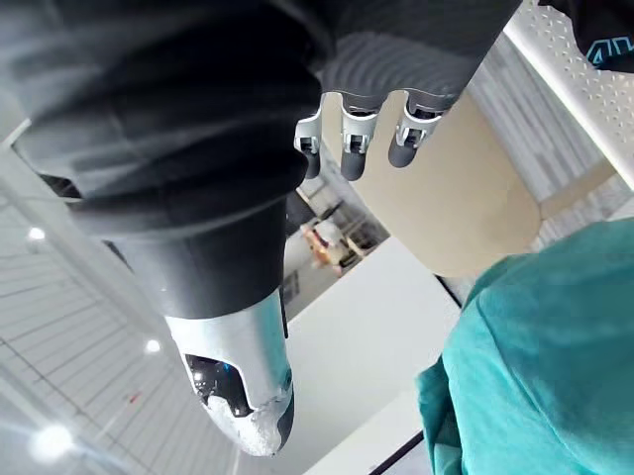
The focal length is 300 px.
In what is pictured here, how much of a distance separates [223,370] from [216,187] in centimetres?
4.3

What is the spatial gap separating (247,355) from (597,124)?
1.459 feet

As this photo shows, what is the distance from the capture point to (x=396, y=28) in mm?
64

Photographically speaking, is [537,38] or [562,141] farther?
[562,141]

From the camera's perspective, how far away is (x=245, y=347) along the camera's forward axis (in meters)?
0.07

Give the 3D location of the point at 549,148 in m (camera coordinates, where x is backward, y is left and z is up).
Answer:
(-0.945, -0.761, 0.316)

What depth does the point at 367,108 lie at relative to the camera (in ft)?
0.42

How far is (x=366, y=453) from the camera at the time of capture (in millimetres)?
434

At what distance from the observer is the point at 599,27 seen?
26.5 centimetres

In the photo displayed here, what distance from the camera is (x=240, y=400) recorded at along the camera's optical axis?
0.07m

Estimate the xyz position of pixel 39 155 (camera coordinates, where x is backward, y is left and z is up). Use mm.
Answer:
(-48, 44, 15)

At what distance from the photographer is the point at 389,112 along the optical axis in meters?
0.43

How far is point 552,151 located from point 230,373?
121.9 cm

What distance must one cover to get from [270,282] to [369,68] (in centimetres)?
5.7

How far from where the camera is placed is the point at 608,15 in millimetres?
253

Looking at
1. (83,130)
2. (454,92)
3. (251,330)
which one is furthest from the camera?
(454,92)

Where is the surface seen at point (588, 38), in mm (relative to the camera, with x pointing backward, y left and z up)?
(-278, -268, 203)

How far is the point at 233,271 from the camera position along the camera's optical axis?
0.06 m

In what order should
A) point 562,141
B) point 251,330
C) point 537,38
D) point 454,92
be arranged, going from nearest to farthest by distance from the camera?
point 251,330
point 454,92
point 537,38
point 562,141

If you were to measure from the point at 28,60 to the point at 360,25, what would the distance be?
0.183ft

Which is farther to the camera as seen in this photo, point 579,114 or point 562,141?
point 562,141
